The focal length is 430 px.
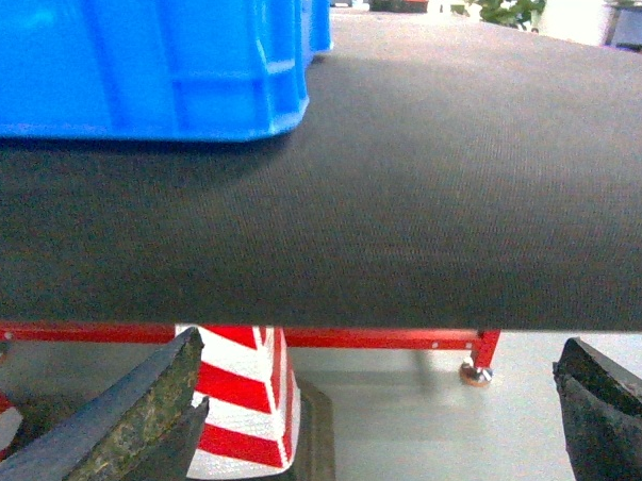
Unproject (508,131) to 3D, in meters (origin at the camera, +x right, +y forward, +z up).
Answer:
(0.112, 0.250, 0.065)

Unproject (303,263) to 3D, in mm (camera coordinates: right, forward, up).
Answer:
(-7, 178, -10)

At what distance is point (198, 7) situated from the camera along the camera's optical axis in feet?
0.518

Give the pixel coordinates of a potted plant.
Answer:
(507, 0)

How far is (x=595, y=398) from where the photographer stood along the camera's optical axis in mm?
82

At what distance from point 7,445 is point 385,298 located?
93.7 cm

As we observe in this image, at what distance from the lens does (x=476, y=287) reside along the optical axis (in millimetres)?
177

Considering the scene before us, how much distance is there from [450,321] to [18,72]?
0.208 m

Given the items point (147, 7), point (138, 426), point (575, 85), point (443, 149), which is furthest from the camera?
point (575, 85)

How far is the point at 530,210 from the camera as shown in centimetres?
19.0

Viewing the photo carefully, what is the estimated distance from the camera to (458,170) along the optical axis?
208 millimetres

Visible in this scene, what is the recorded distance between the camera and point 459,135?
0.240 meters

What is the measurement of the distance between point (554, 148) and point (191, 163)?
193 millimetres

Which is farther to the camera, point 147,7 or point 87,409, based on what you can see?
point 147,7

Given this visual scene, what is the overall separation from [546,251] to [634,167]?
0.088m

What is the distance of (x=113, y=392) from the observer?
0.253 ft

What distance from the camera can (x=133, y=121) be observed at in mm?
190

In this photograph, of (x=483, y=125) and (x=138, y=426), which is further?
(x=483, y=125)
